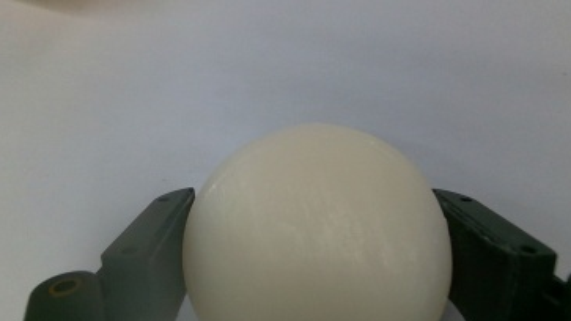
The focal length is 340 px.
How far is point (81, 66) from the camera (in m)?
0.162
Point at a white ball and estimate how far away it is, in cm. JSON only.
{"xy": [316, 246], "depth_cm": 7.0}
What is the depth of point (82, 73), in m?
0.160
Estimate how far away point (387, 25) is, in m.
0.147
